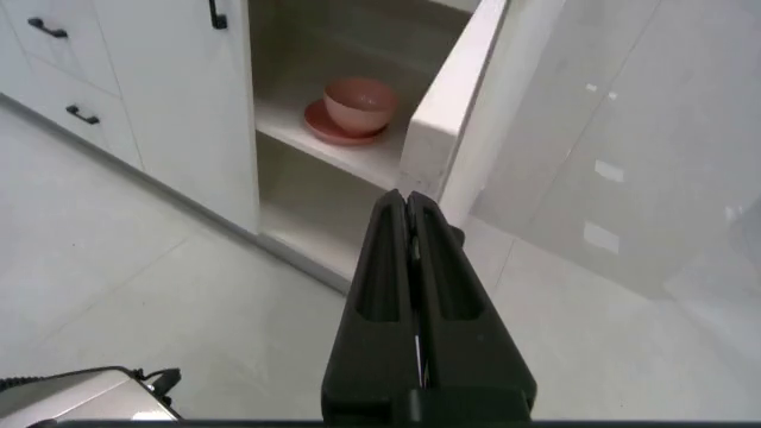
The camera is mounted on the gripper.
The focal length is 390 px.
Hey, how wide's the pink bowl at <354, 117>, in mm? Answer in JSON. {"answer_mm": 131}
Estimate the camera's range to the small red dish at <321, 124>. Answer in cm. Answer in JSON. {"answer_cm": 74.8}
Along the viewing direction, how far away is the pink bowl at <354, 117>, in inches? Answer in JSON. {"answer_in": 27.9}
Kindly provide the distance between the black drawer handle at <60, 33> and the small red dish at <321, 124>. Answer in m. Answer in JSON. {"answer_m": 0.644}
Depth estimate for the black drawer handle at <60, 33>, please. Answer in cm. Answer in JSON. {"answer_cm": 85.0}
